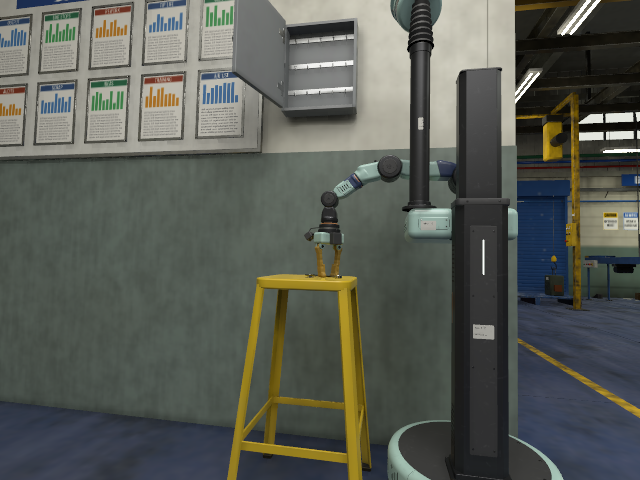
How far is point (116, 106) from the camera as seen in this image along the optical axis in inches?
65.13

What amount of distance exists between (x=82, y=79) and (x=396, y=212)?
1.59 meters

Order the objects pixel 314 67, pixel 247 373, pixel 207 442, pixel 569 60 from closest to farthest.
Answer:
pixel 247 373, pixel 207 442, pixel 314 67, pixel 569 60

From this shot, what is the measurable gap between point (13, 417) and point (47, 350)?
0.28m

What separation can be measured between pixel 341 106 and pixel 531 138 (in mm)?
8781

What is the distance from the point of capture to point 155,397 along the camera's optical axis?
1.56 meters

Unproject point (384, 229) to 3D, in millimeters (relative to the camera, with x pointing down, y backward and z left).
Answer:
(-41, -1423, -255)

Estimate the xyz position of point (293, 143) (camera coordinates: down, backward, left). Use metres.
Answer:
(-0.406, -1.513, 0.111)

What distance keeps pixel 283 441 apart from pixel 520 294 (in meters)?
6.31

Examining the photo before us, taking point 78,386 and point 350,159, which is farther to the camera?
point 78,386

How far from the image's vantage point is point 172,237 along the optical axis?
1.59 m

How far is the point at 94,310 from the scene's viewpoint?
1.64 m

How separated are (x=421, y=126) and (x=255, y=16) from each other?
0.76m

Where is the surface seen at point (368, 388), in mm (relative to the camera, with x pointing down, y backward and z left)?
(578, -1400, -189)

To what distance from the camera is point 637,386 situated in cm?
212.0

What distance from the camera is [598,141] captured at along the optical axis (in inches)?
323.00

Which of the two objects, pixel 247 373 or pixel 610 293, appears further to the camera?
pixel 610 293

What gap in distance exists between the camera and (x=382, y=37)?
1.47 meters

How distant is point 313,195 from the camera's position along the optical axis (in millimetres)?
1482

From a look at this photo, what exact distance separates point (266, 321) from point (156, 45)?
1334 mm

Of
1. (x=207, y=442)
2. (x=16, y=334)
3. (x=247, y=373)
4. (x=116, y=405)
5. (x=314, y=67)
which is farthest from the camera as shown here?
(x=16, y=334)

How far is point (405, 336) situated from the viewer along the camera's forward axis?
138.6 centimetres

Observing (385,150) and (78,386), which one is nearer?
(385,150)
